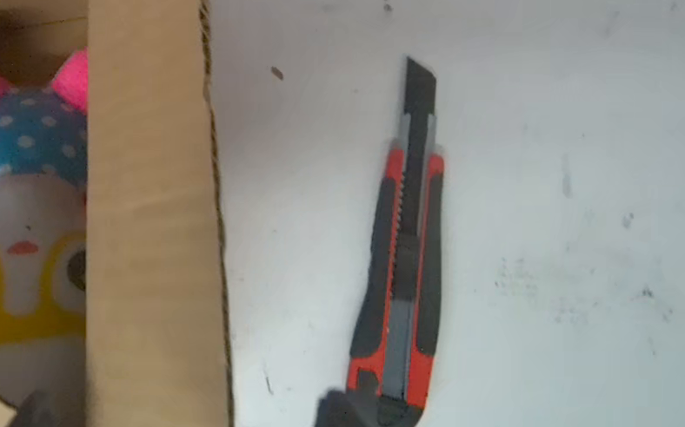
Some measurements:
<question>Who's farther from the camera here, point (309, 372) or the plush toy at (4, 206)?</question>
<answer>Point (309, 372).</answer>
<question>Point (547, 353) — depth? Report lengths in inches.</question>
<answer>13.9 inches.</answer>
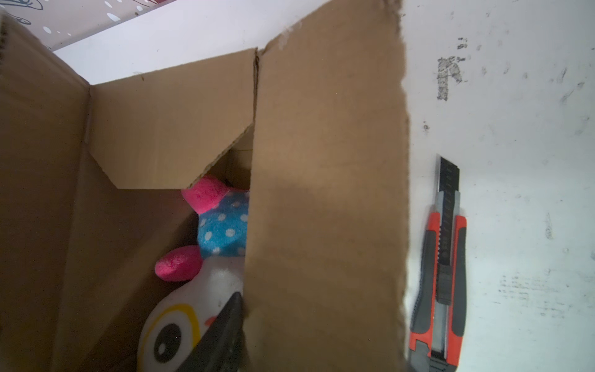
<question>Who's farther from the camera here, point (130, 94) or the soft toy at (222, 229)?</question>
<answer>The soft toy at (222, 229).</answer>
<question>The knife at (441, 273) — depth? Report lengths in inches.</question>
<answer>7.5 inches.</answer>
